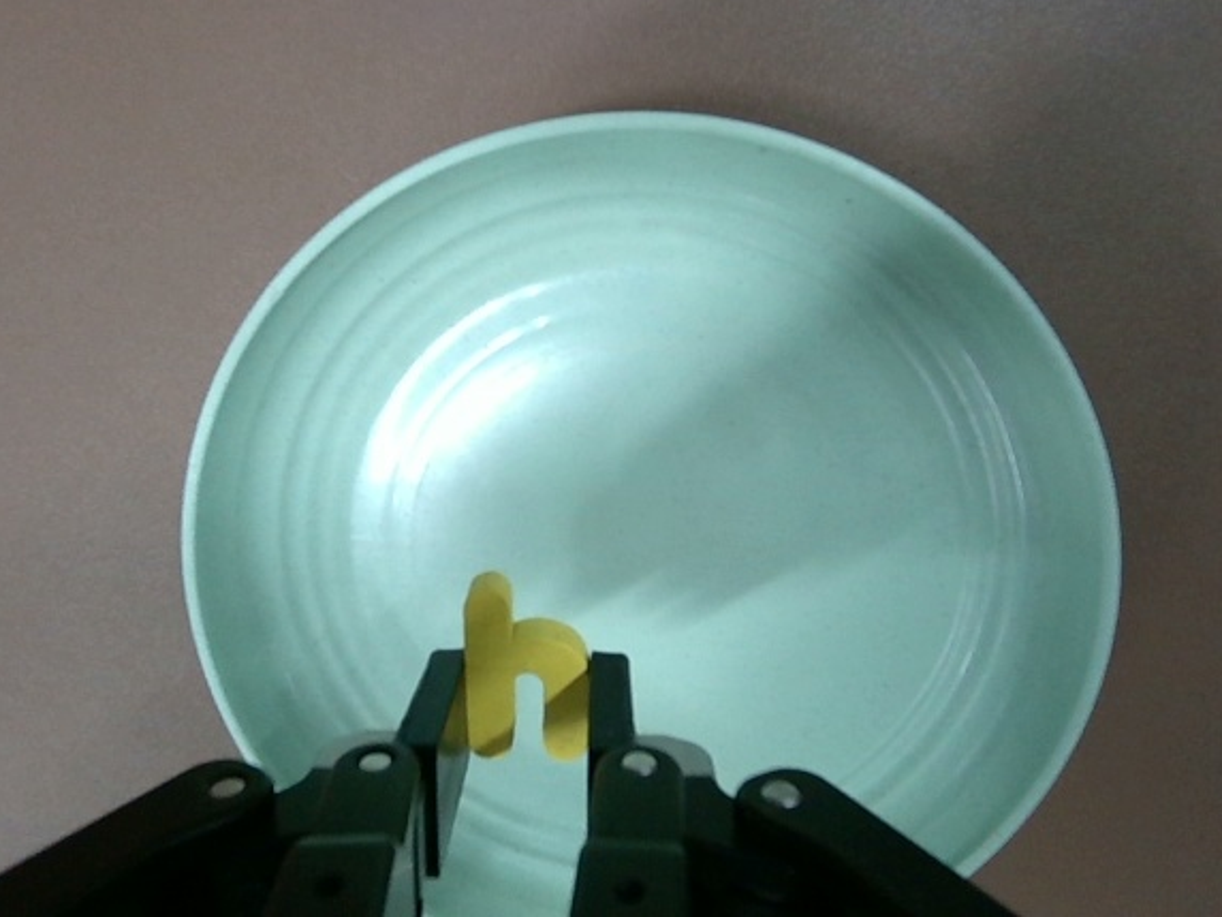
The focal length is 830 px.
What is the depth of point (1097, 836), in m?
0.209
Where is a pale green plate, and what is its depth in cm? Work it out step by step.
Location: (674, 370)
Opposite edges: (203, 410), (1118, 531)
Apparent size = √((1118 - 203)² + (531 - 410)²) = 923 px
True size ≈ 19.0 cm
Distance from the camera = focal length × true size / apparent size = 830 × 19.0 / 923 = 17.1 cm
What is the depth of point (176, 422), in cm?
20.7
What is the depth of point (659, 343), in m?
0.187
